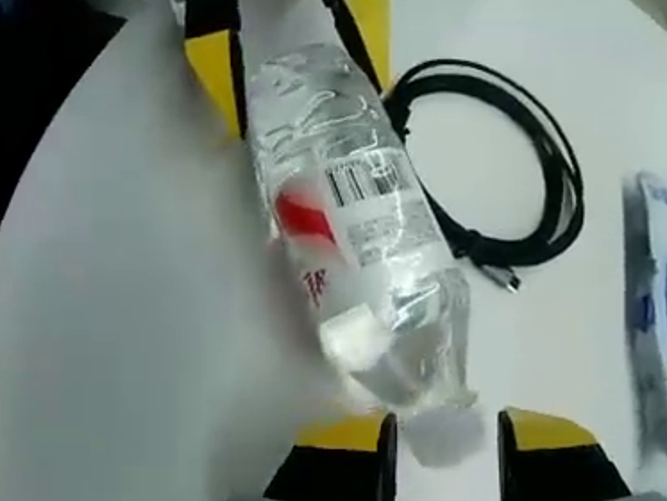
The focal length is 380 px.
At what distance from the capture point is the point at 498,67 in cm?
23.5

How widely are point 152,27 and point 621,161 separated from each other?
14.16 inches

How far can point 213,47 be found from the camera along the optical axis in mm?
136

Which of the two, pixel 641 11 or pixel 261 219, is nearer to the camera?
pixel 261 219

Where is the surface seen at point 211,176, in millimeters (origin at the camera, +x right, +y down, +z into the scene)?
(-60, -34, 174)

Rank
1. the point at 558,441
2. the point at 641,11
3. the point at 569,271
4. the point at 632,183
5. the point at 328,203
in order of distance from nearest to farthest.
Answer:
1. the point at 558,441
2. the point at 328,203
3. the point at 569,271
4. the point at 632,183
5. the point at 641,11

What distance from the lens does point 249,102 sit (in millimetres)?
146

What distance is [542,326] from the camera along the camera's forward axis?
177 millimetres

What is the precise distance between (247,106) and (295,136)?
3.5 centimetres

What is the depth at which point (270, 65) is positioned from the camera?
0.478 ft

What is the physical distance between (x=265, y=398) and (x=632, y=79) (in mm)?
443

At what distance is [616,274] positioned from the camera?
0.643 ft

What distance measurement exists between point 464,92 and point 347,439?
205mm

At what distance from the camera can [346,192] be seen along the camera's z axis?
0.395 ft

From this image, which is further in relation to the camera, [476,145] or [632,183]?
[632,183]

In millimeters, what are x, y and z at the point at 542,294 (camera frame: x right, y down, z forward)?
(112, 25, 183)

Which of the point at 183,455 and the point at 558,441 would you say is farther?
the point at 183,455

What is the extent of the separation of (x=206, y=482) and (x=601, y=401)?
0.212m

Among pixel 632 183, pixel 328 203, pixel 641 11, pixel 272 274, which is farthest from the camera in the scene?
pixel 641 11

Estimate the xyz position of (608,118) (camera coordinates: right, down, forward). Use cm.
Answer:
(22.7, -11.6, 24.7)

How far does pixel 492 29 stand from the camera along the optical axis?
0.821ft

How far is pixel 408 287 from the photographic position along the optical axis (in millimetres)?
114
